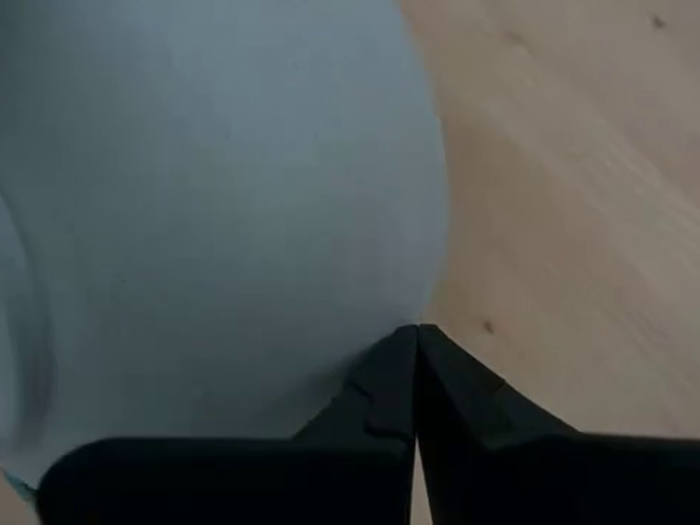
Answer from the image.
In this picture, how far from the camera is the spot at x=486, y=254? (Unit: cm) ~22 cm
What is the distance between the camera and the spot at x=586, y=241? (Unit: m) ~0.21 m
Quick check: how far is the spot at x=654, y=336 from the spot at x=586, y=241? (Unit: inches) ~2 in
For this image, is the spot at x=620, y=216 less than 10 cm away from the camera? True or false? False
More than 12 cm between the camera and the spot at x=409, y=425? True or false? False
